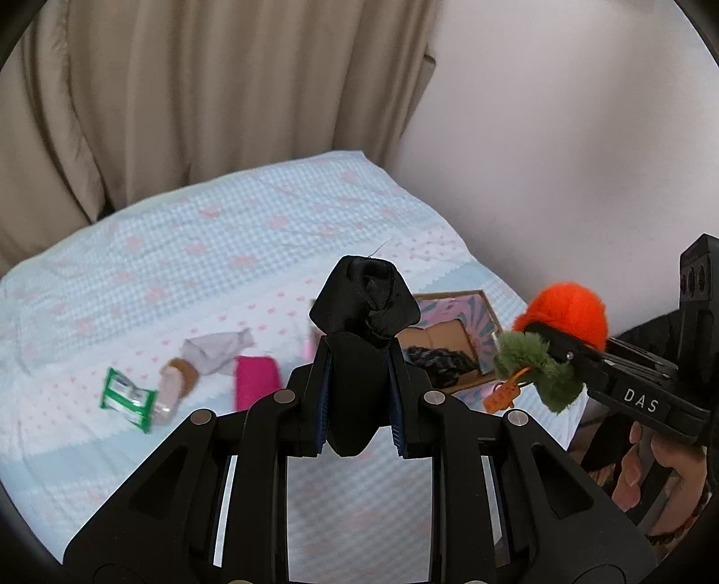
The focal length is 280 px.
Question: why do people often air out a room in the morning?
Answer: it lets stale, damp air out and brings fresh air in.

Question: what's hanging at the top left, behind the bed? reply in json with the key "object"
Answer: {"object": "curtain"}

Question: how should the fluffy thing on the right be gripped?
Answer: gently, without squashing it

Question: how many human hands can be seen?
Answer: just one

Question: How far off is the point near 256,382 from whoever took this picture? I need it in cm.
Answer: 38.6

